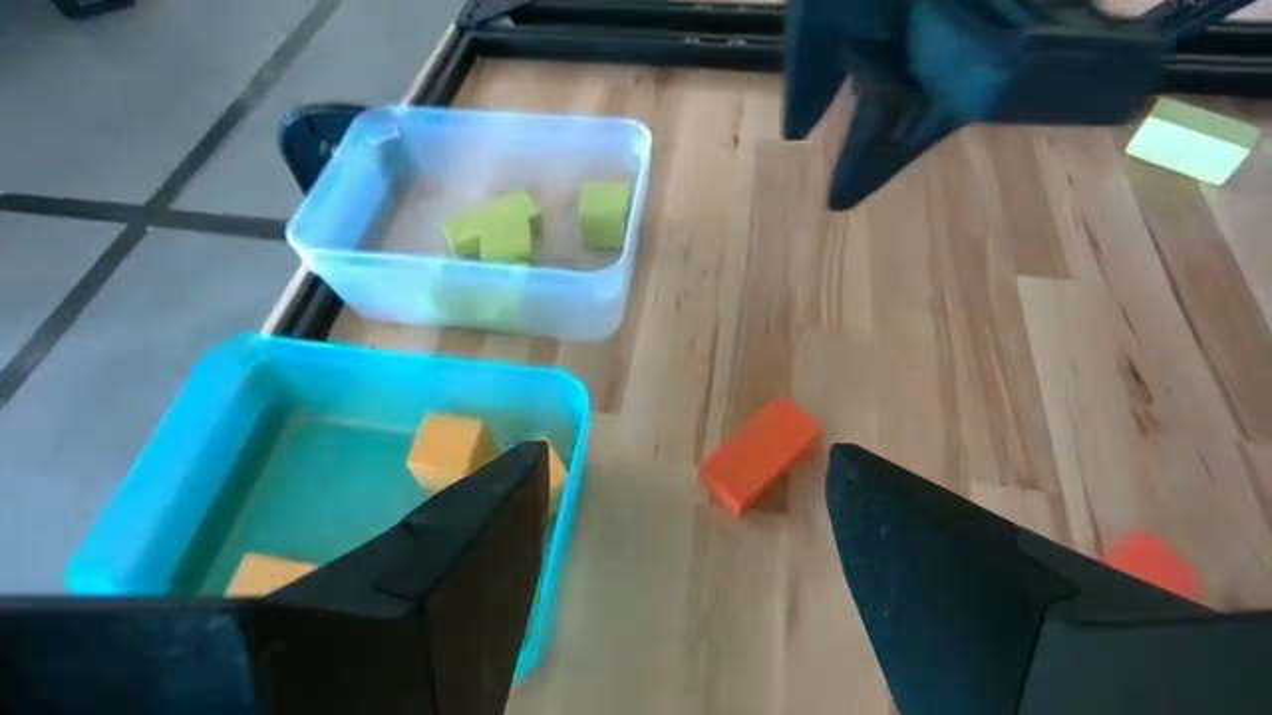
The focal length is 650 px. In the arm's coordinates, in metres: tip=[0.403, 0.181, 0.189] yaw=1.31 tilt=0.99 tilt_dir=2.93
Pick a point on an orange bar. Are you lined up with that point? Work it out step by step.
Orange bar: at (758, 455)
Where the gripper would land if lowered vertically: (698, 692)
Gap right in the picture ≈ 0.034 m
Gap up in the picture ≈ 0.102 m
Picture right, in the arm's axes = (cos(yaw), sin(yaw)) = (cos(1.31), sin(1.31)) = (0.258, 0.966)
Picture up, in the arm's axes = (-sin(yaw), cos(yaw)) = (-0.966, 0.258)
Move = gap right · picture right + gap up · picture up = 0.034 · (0.258, 0.966) + 0.102 · (-0.966, 0.258) = (-0.090, 0.059) m
Goal = tip + move = (0.403, 0.181) + (-0.090, 0.059) = (0.313, 0.240) m
Distance to move = √((-0.090)² + 0.059²) = 0.108 m
Lined up (within 0.02 m)? 0.108 ≥ 0.02, so no
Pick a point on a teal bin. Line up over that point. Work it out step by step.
Teal bin: at (267, 475)
Where the gripper would land if lowered vertically: (698, 692)
Gap right in the picture ≈ -0.219 m
Gap up in the picture ≈ 0.101 m
Picture right, in the arm's axes = (cos(yaw), sin(yaw)) = (cos(1.31), sin(1.31)) = (0.258, 0.966)
Picture up, in the arm's axes = (-sin(yaw), cos(yaw)) = (-0.966, 0.258)
Move = gap right · picture right + gap up · picture up = -0.219 · (0.258, 0.966) + 0.101 · (-0.966, 0.258) = (-0.154, -0.185) m
Goal = tip + move = (0.403, 0.181) + (-0.154, -0.185) = (0.249, -0.004) m
Distance to move = √((-0.154)² + (-0.185)²) = 0.241 m
Lined up before moving (within 0.02 m)? 0.241 ≥ 0.02, so no
